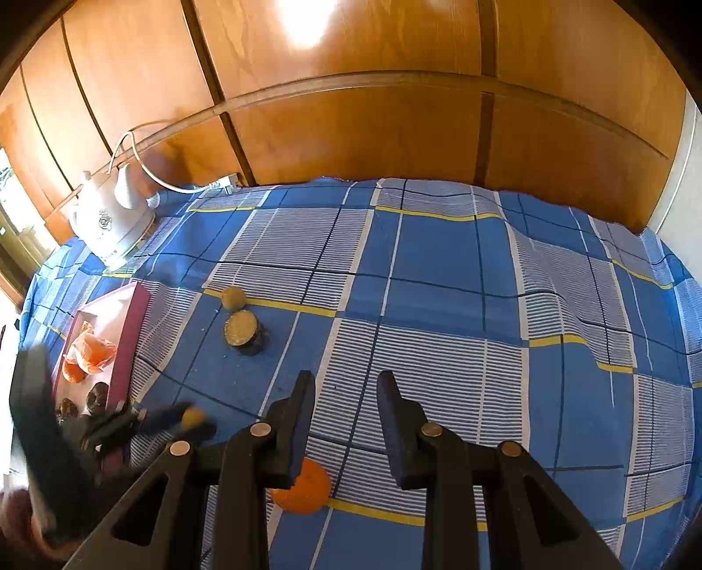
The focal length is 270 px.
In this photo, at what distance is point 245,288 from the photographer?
281mm

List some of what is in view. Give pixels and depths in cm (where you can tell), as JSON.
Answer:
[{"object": "white iron", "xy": [109, 219]}, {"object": "orange", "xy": [307, 489], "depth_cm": 13.6}]

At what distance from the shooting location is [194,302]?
0.914ft

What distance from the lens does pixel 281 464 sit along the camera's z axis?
0.217 ft

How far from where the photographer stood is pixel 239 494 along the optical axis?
0.050 m

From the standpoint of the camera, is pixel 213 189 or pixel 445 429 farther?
pixel 213 189

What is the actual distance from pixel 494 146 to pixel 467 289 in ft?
0.742

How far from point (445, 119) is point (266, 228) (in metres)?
0.281

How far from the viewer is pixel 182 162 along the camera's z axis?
40.4cm

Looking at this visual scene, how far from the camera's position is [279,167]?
0.397 metres

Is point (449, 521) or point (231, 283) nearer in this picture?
point (449, 521)

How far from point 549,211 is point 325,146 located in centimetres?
34.1

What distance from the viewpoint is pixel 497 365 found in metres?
0.193

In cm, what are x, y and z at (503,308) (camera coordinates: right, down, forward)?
(14.6, 0.2, 21.8)

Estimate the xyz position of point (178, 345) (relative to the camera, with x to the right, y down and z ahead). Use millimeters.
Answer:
(-181, 42, 250)

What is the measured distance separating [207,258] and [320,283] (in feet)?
0.564

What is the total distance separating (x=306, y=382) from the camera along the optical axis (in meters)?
0.109

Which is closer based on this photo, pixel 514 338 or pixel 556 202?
pixel 514 338
